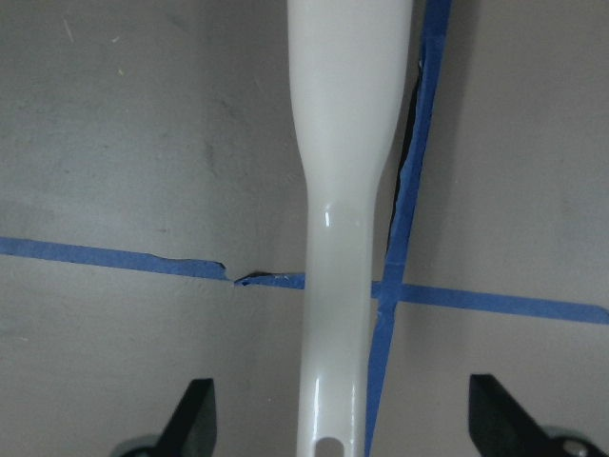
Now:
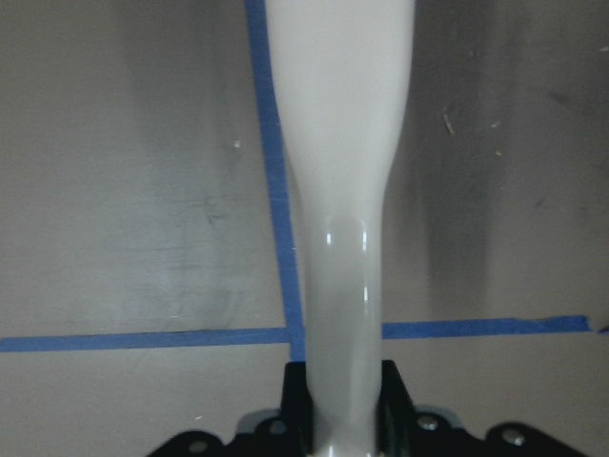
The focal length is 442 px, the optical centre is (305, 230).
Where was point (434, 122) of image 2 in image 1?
[54, 25]
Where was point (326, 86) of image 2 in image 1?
out of view
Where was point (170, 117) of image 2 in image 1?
out of view
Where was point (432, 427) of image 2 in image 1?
on the gripper
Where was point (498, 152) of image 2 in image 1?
[120, 71]
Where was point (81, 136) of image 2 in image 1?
out of view
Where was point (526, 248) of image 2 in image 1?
[157, 181]
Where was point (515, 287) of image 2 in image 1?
[148, 221]
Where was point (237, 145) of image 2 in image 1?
out of view
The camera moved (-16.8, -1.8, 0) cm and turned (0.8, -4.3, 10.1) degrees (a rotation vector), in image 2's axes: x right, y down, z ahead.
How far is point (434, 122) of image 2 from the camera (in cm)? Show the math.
In image 1: (54, 25)
Lens distortion: small
Without the rotation = (54, 25) rotated by (-0.8, 4.3, -10.1) degrees = (68, 83)
Disparity in x = 68 - 434 = -366 px
Pixels from centre = 68 - 305 = -237 px
Depth = (focal length × move right - pixels from centre × move ahead) / disparity = (442 × (-16.8) - (-237) × 0) / (-366) = (-7425.6 - 0) / (-366) = -7425.6 / (-366) = 20.3 cm
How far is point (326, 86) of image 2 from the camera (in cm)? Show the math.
In image 1: out of view, so can't triangulate
Depth by eye ≈ 11.0 cm
